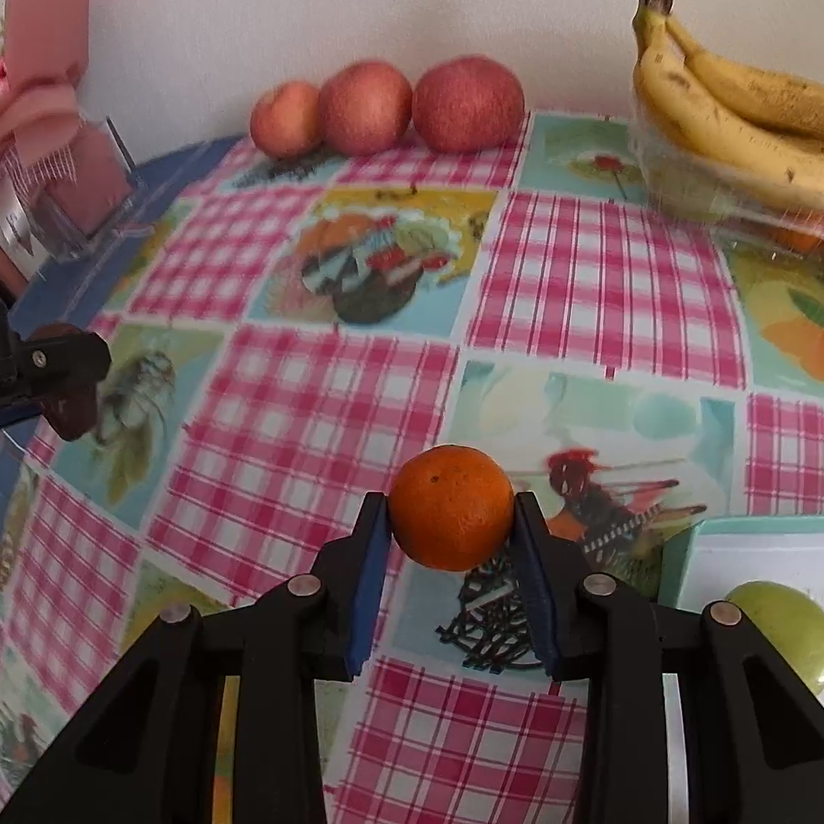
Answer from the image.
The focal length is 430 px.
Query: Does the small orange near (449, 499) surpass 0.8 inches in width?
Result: Yep
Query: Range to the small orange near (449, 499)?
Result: 10.5 centimeters from the camera.
